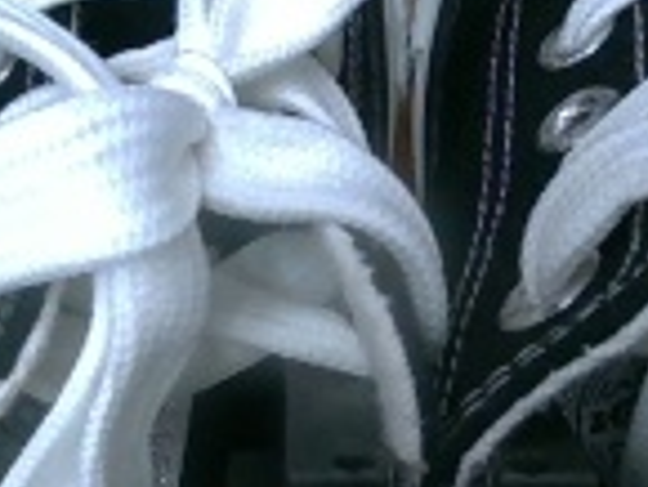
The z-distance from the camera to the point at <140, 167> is 82 mm.
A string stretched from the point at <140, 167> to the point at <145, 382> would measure 19 mm.
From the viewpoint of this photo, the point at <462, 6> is 123 mm away.
